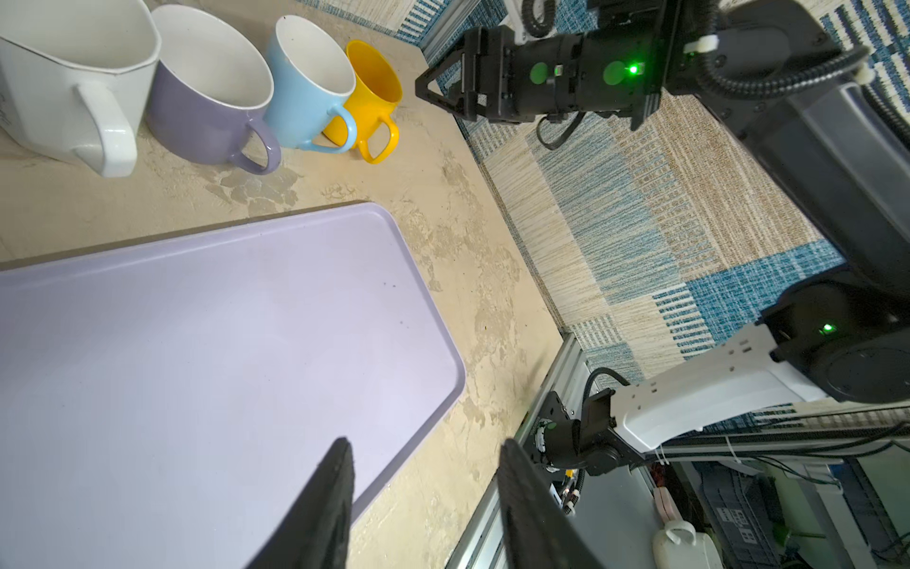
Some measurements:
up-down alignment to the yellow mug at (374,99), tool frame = up by 9.2 cm
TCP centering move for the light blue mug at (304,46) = left by 13.6 cm and up by 14.0 cm
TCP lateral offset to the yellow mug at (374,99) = left by 6.8 cm
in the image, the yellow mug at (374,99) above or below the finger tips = above
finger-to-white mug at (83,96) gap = 25.6 cm
